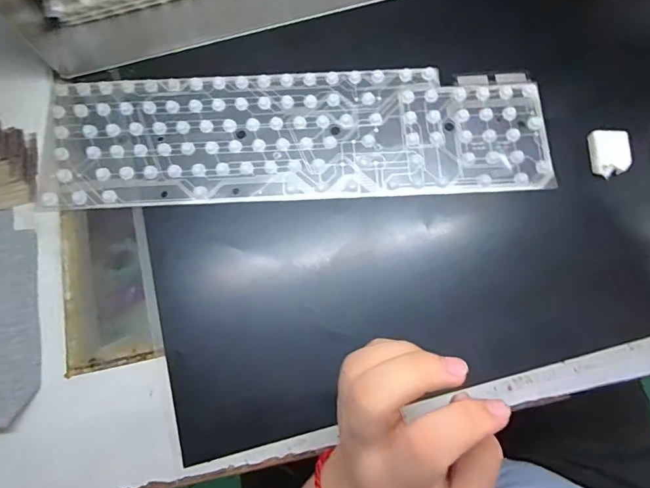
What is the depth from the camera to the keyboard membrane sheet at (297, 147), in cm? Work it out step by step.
Edge pixels: (40, 153), (547, 134)
Physical size parallel to the image plane ≈ 41.1 cm
Size in the image = sqrt((547 - 40)^2 + (153 - 134)^2) = 507 px
Focal length ≈ 430 px
Distance from the camera = focal length * physical size / size in the image = 430 * 41.1 / 507 = 34.9 cm
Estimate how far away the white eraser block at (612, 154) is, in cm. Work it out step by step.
Edge pixels: (608, 129), (608, 180)
Physical size parallel to the image plane ≈ 3.9 cm
Size in the image = 180 - 129 = 51 px
Distance from the camera = focal length * physical size / size in the image = 430 * 3.9 / 51 = 32.9 cm
